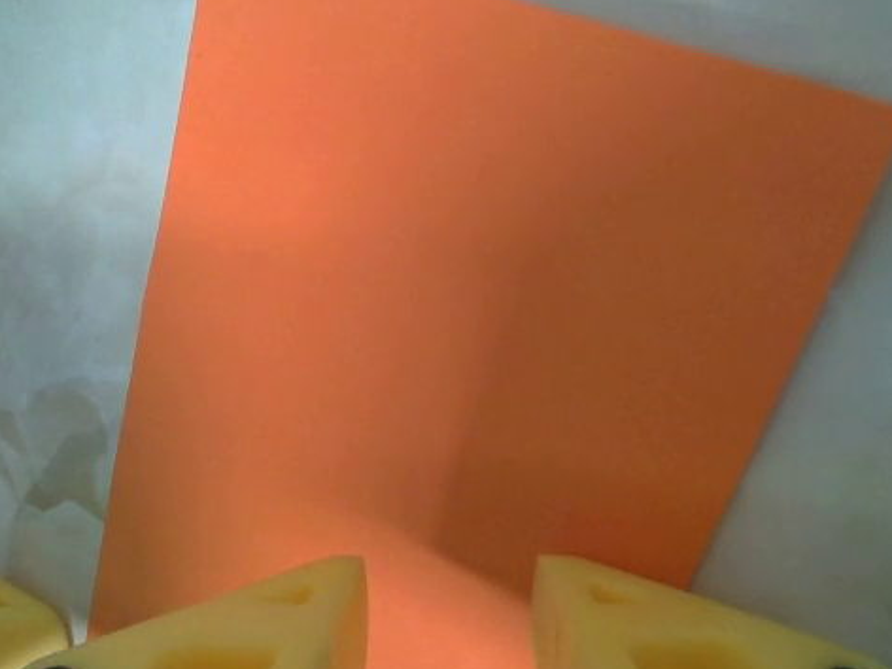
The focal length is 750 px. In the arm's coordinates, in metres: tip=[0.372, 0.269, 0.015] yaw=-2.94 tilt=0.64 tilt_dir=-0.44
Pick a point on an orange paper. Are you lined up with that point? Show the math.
Orange paper: pixel (497, 263)
Going straight down, the gripper lands at: (481, 570)
Gap right in the picture ~ 0.004 m
Gap up in the picture ~ 0.041 m
Picture right, in the arm's axes = (cos(yaw), sin(yaw)) = (cos(-2.94), sin(-2.94)) = (-0.980, -0.200)
Picture up, in the arm's axes = (-sin(yaw), cos(yaw)) = (0.200, -0.980)
Move = gap right * picture right + gap up * picture up = 0.004 * (-0.980, -0.200) + 0.041 * (0.200, -0.980) = (0.004, -0.041) m
New position = tip + move = (0.372, 0.269) + (0.004, -0.041) = (0.376, 0.228) m
Length of the move = sqrt(0.004**2 + (-0.041)**2) = 0.041 m
Lined up (within 0.02 m)? 0.041 >= 0.02, so no
